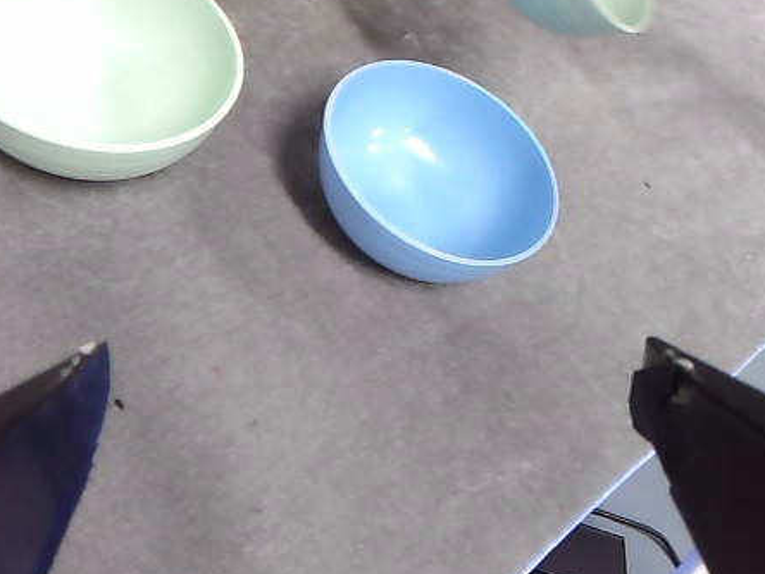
fingertip distance (the resting green bowl at <87, 52>) ... 13 inches
fingertips to the blue bowl at <440, 166> along approach axis ... 13 inches
